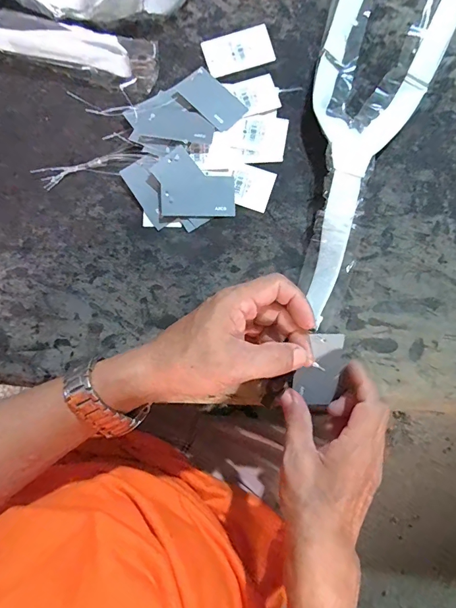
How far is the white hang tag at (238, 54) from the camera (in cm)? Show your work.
Endpoints: (205, 61), (271, 42)
True size ≈ 7.3 cm
Apparent size = √((271 − 205)² + (61 − 42)²) = 69 px
Focal length ≈ 370 px
Distance from the camera = focal length × true size ÷ apparent size = 370 × 7.3 ÷ 69 = 39.1 cm
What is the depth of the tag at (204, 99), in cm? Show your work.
Endpoints: (185, 78), (236, 123)
True size ≈ 7.0 cm
Apparent size = √((236 − 185)² + (123 − 78)²) = 68 px
Distance from the camera = focal length × true size ÷ apparent size = 370 × 7.0 ÷ 68 = 38.1 cm
